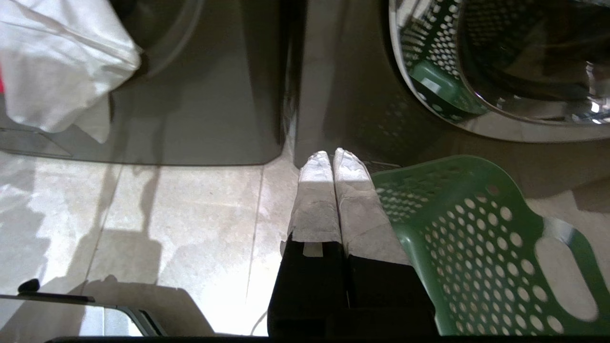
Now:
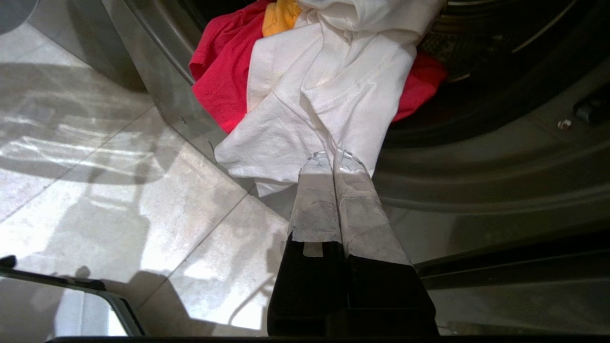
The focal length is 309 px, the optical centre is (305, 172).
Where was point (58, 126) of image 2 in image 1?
out of view
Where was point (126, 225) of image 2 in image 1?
[13, 264]
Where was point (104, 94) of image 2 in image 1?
out of view
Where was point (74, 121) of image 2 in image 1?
out of view
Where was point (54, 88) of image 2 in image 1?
out of view
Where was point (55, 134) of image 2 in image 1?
out of view
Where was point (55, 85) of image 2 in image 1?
out of view
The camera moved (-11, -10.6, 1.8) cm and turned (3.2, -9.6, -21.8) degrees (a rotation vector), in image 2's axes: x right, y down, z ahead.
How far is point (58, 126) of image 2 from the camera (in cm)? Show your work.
Same point in image 1: out of view, so can't triangulate
Depth ~ 73.5 cm
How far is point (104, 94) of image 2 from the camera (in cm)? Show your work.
Same point in image 1: out of view, so can't triangulate
Depth ~ 78.6 cm
